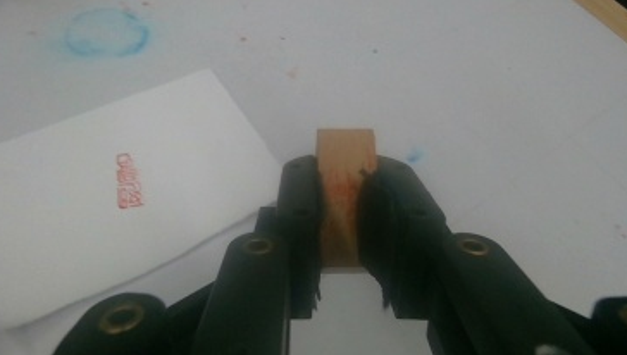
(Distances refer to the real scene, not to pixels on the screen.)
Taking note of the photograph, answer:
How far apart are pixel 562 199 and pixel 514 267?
210 millimetres

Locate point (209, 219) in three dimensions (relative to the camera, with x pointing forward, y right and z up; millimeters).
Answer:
(188, -52, -21)

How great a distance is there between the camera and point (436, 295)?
0.072 metres

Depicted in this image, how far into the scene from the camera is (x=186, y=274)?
0.174 metres

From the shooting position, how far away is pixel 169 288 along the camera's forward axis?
0.170m

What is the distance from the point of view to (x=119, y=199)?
18.5 cm

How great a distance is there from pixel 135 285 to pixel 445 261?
5.81 inches

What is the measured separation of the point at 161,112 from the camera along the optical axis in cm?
21.3

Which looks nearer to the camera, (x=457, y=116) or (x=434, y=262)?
(x=434, y=262)

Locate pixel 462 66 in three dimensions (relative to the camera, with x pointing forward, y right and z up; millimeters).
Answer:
(280, 112, 83)

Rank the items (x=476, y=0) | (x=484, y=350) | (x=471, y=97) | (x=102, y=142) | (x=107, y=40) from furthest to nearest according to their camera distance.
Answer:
(x=476, y=0)
(x=471, y=97)
(x=107, y=40)
(x=102, y=142)
(x=484, y=350)

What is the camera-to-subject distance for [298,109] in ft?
0.764

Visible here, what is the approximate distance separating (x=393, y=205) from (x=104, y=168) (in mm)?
165

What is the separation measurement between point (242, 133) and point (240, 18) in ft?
0.328

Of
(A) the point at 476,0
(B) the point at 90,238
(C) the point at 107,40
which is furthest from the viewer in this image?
(A) the point at 476,0

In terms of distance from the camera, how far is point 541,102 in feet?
0.909

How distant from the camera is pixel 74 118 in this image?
203mm

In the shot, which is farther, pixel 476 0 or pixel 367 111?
pixel 476 0

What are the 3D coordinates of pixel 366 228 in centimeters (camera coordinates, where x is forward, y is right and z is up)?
(9.5, 1.3, -1.3)

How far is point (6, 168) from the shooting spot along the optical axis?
184 mm

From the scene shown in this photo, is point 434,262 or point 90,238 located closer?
point 434,262

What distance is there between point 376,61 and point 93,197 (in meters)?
0.197

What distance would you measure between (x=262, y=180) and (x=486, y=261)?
146 millimetres
